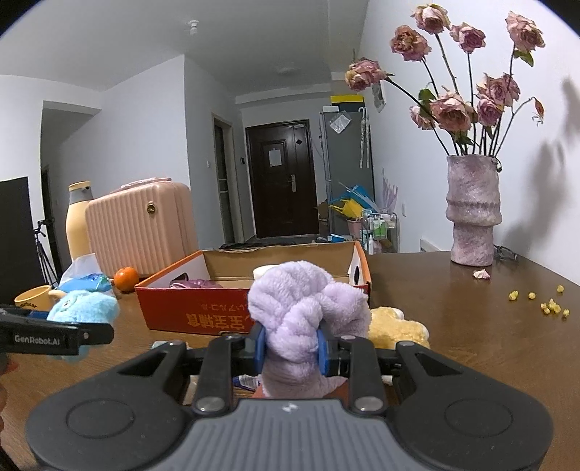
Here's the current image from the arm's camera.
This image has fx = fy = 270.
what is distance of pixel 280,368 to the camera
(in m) 0.12 m
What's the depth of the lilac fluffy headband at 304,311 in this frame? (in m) 0.13 m
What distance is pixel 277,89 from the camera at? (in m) 4.00 m
